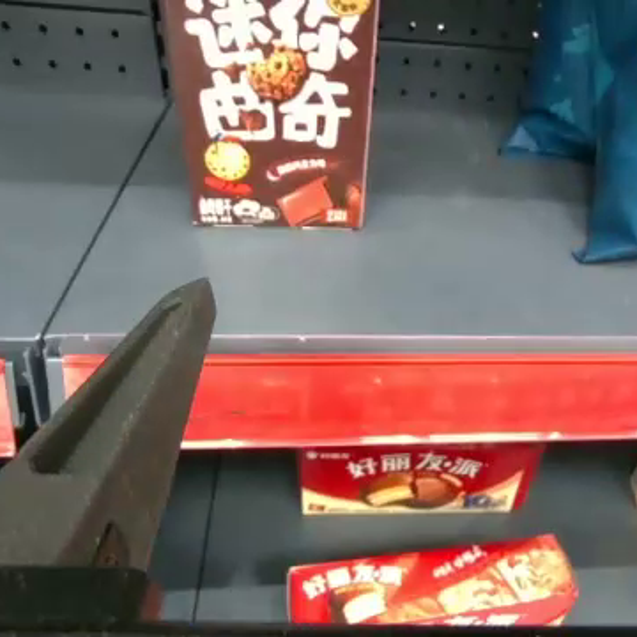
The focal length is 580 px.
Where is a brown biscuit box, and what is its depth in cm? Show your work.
Location: (269, 55)
Edge pixels: (179, 114), (368, 114)
Span in the image = 368 − 179 = 189 px
Actual span ≈ 9.0 cm
Distance from the camera = focal length × actual span / span in the image = 580 × 9.0 / 189 = 27.6 cm
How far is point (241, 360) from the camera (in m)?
0.239
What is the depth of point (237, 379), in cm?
24.0
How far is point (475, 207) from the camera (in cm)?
36.5
